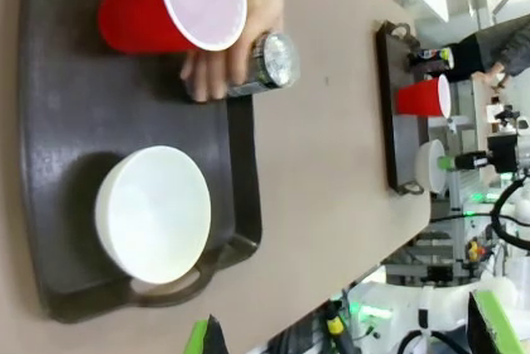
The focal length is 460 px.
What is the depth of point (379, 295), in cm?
118.7
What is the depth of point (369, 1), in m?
1.036
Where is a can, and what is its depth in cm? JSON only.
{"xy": [273, 67], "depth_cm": 45.2}
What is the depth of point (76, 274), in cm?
34.9
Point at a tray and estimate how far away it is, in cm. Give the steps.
Position in the image: (405, 130)
Endpoints: (396, 25), (411, 192)
Size in the image = sqrt((411 - 396)^2 + (192 - 25)^2) = 168 px
True size ≈ 41.8 cm
Distance = focal length * true size / size in the image = 460 * 41.8 / 168 = 114.5 cm
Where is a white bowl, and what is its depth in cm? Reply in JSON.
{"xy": [153, 202], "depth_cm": 37.3}
